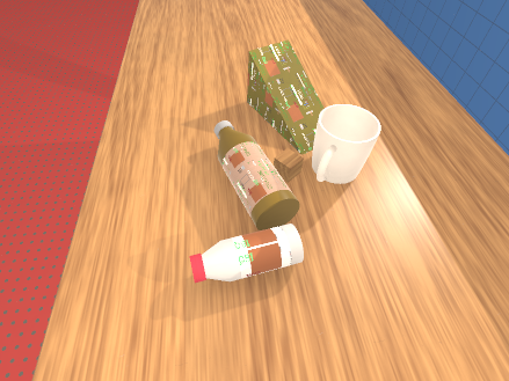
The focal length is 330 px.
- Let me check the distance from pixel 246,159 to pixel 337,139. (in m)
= 0.122
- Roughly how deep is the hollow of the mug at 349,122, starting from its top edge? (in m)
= 0.084
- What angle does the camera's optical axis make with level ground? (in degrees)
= 51
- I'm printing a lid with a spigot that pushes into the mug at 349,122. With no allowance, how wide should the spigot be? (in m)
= 0.078
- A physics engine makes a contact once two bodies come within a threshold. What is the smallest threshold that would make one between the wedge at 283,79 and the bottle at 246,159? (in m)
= 0.072
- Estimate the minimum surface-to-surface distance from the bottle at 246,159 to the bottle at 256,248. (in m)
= 0.010
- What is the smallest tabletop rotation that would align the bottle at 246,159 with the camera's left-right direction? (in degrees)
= 64
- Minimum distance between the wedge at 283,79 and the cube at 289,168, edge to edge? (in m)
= 0.031
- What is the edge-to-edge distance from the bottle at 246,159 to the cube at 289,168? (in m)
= 0.013
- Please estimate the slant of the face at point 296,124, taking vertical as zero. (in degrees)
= 58
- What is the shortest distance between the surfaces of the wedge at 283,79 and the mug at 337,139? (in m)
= 0.010
